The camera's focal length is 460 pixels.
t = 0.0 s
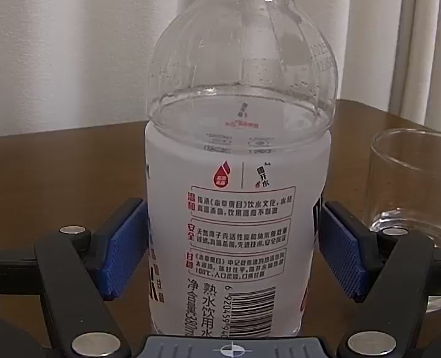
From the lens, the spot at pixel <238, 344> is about 6.8 centimetres away.
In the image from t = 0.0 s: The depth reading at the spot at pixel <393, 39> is 68.6 centimetres.
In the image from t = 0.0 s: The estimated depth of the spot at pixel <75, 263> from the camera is 8.9 centimetres.
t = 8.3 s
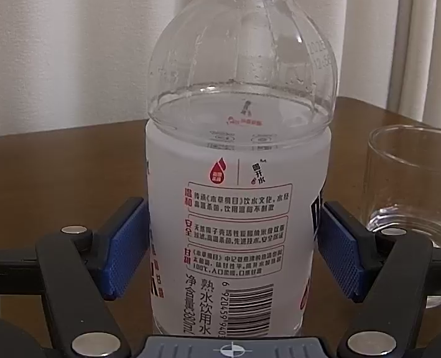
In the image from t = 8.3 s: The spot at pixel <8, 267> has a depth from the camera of 8.9 centimetres.
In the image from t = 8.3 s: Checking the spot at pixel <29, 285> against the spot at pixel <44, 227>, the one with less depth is the spot at pixel <29, 285>.
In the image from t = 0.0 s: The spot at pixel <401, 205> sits 22.1 centimetres from the camera.
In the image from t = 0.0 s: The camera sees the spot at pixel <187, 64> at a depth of 12.3 centimetres.
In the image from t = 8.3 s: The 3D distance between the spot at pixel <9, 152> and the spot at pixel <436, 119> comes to 65.8 centimetres.
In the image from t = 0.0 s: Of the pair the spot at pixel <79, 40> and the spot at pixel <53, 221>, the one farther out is the spot at pixel <79, 40>.
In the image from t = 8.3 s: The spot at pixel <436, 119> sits 73.3 centimetres from the camera.
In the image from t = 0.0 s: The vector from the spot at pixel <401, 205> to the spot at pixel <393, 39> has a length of 55.3 centimetres.
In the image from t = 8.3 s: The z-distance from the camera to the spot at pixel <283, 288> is 14.7 centimetres.
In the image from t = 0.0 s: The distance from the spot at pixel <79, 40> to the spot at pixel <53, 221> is 25.0 centimetres.
